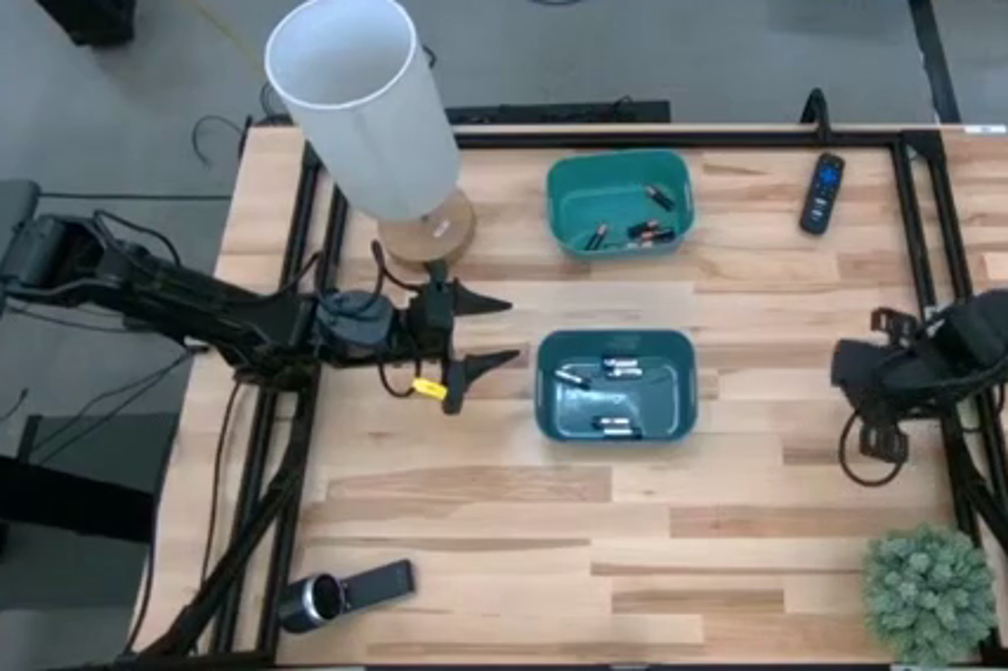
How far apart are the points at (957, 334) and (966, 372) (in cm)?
3.8
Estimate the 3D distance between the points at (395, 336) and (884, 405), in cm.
53.1
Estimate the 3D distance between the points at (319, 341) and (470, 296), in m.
0.183
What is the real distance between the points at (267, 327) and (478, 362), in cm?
22.9
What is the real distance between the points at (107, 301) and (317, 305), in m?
0.204
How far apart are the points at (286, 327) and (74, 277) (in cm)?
20.3
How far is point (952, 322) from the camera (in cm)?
73.2
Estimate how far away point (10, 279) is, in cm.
71.5
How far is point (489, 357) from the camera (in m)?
0.888
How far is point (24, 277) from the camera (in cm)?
70.8
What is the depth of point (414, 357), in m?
0.868
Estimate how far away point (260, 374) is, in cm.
90.2
